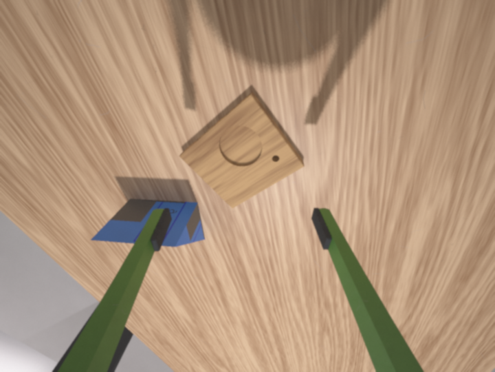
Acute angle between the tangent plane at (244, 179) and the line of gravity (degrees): 90°
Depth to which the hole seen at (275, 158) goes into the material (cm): 0.6 centimetres
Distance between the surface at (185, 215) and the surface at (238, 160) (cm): 6.9 centimetres
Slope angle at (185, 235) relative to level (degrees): 90°
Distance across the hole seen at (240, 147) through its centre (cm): 3.2 centimetres
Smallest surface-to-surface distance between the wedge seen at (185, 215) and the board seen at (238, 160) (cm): 2.9 centimetres
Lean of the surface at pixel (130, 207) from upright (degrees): 0°
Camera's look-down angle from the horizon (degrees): 56°
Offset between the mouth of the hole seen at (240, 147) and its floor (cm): 0.3 centimetres
